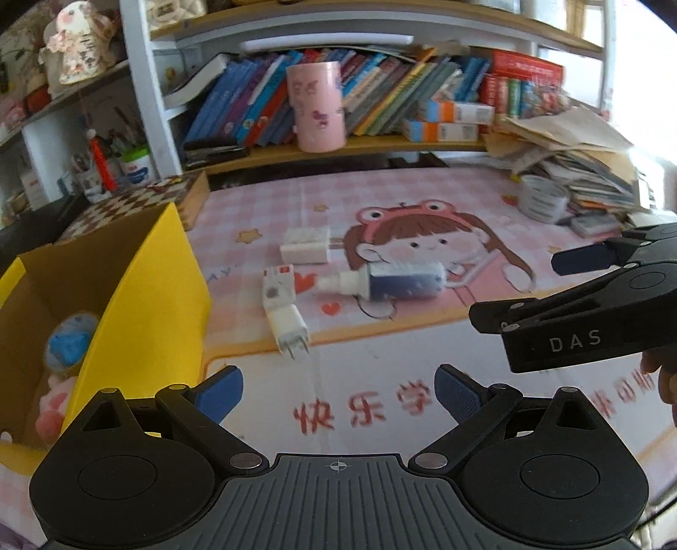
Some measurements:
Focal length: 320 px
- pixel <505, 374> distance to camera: 22.2 cm
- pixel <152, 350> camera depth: 17.4 cm
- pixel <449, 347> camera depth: 24.7 cm
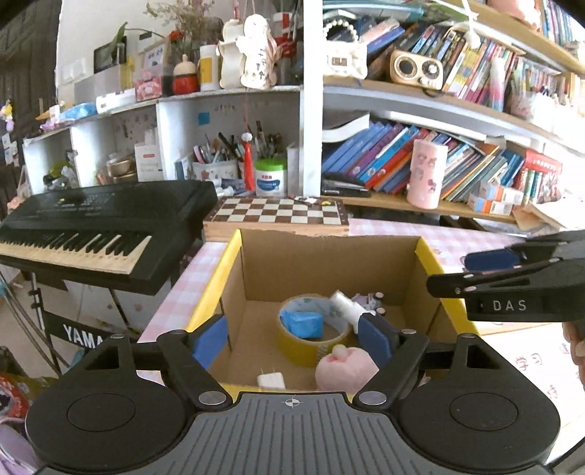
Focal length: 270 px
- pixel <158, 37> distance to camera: 63.2 cm
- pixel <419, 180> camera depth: 59.1 cm
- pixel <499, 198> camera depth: 59.6 cm
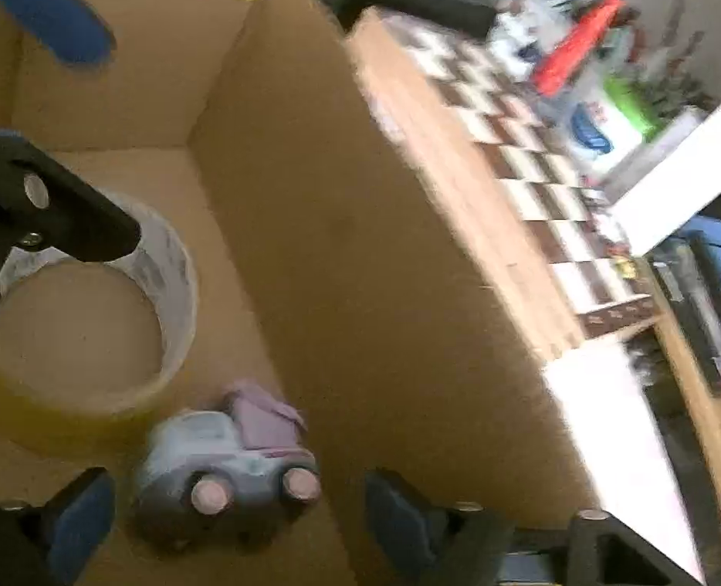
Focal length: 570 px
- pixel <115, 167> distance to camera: 24.8 cm
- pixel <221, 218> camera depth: 25.4 cm
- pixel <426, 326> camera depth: 16.7 cm
